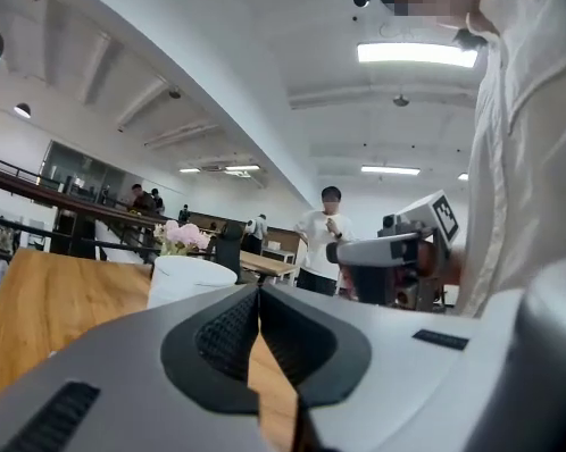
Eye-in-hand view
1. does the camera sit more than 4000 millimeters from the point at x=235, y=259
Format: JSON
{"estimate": false}
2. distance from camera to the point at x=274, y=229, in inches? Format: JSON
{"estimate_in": 213.0}
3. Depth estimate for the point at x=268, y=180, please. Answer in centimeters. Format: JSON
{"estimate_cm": 565.2}
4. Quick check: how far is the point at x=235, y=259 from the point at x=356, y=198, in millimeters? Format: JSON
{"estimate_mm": 4088}
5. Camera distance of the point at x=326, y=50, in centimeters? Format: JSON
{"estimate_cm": 163.2}
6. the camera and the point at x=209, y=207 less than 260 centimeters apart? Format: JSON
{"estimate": false}
